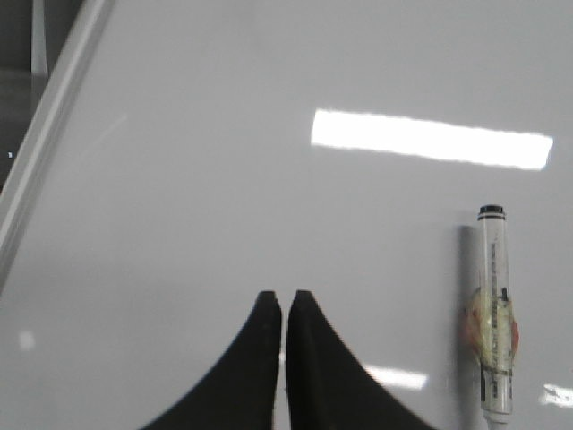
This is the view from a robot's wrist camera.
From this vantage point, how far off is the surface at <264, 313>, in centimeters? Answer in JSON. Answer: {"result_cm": 9.8}
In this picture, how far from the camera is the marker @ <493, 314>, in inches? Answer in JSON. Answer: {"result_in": 10.2}
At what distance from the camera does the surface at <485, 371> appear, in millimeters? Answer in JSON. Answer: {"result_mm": 251}
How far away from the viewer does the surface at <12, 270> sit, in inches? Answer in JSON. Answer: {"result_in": 10.3}
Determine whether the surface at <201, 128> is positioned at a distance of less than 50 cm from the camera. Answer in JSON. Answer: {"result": true}
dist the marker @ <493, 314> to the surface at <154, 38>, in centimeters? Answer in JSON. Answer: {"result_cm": 28.5}
